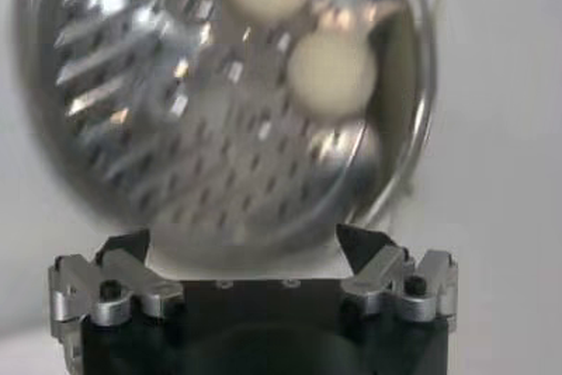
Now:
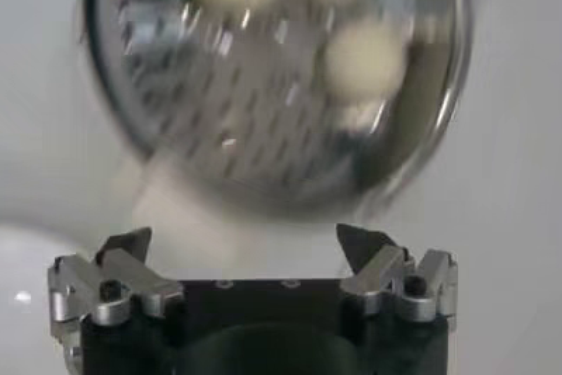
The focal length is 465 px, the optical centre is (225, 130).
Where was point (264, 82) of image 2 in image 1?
[233, 123]
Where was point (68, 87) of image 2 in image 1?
[54, 177]
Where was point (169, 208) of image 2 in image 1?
hidden
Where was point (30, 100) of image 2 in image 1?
[21, 200]
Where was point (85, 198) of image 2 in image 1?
hidden
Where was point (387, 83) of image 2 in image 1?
[358, 87]
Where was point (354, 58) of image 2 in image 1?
[316, 72]
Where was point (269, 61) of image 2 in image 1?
[231, 101]
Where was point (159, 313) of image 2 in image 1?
on the gripper
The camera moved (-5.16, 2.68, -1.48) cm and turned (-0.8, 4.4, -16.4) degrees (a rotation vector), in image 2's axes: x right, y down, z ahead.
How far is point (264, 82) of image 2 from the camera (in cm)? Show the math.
Same point in image 1: (233, 123)
Lens distortion: small
Corrected for the turn = (233, 123) rotated by (0.8, -4.4, 16.4) degrees = (200, 114)
Shift in x = 200 - 264 = -64 px
Pixels from centre = 200 - 225 = -25 px
Depth = (focal length * move right - pixels from centre * move ahead) / shift = (465 * (-5.16) - (-25) * (-1.48)) / (-64) = (-2399.4 - 37) / (-64) = -2436.4 / (-64) = 38.1 cm
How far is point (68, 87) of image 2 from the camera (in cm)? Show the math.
Same point in image 1: (54, 177)
Lens distortion: small
Corrected for the turn = (54, 177) rotated by (0.8, -4.4, 16.4) degrees = (7, 115)
Shift in x = 7 - 68 = -61 px
Pixels from centre = 7 - 225 = -218 px
Depth = (focal length * move right - pixels from centre * move ahead) / shift = (465 * (-5.16) - (-218) * (-1.48)) / (-61) = (-2399.4 - 322.64) / (-61) = -2722.04 / (-61) = 44.6 cm
